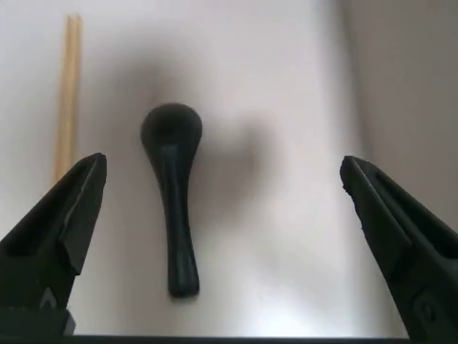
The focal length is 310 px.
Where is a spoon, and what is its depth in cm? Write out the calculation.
Pixel: (173, 206)
Opposite edges: (171, 103), (171, 295)
Apparent size = 295 - 103 = 192 px
Actual size ≈ 14.9 cm
Depth = focal length × actual size / apparent size = 310 × 14.9 / 192 = 24.1 cm
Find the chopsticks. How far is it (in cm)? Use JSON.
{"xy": [72, 96], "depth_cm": 26.4}
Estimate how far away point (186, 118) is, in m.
0.25
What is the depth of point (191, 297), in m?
0.23
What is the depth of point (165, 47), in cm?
27.5
